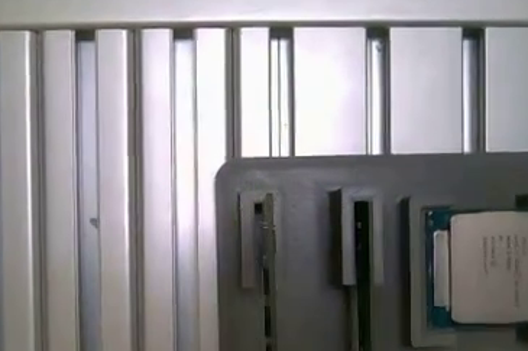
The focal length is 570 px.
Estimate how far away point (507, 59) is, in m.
0.233
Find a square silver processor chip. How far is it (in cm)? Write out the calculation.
Location: (499, 249)
Edges: (500, 211), (503, 322)
Span in pixels = sqrt((503 - 500)^2 + (322 - 211)^2) = 111 px
Physical span ≈ 4.2 cm
Distance = focal length * physical span / span in pixels = 570 * 4.2 / 111 = 21.6 cm
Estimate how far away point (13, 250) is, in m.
0.234
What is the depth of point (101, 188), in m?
0.235
